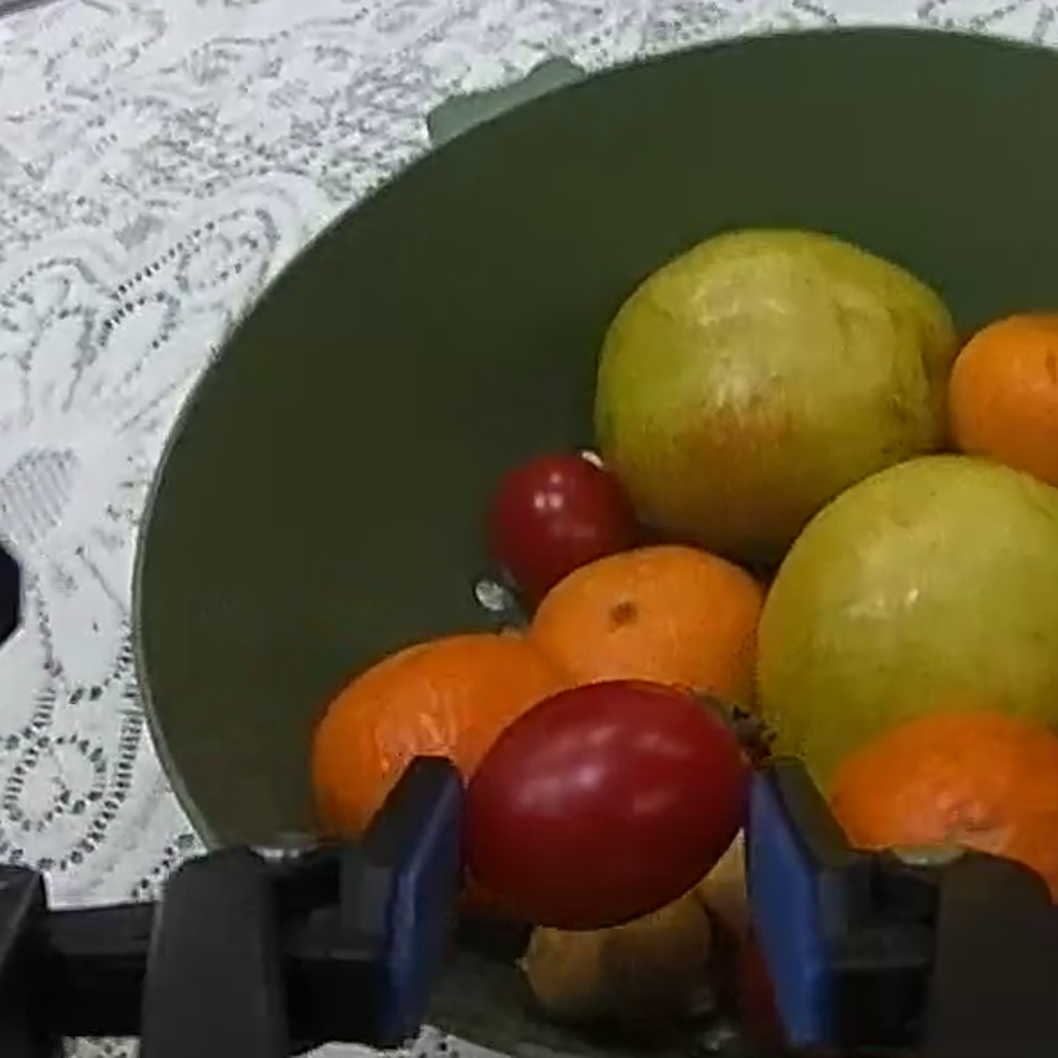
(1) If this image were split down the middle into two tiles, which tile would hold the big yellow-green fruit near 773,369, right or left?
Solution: Right.
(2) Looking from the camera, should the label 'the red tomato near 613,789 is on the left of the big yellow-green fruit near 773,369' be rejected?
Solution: No.
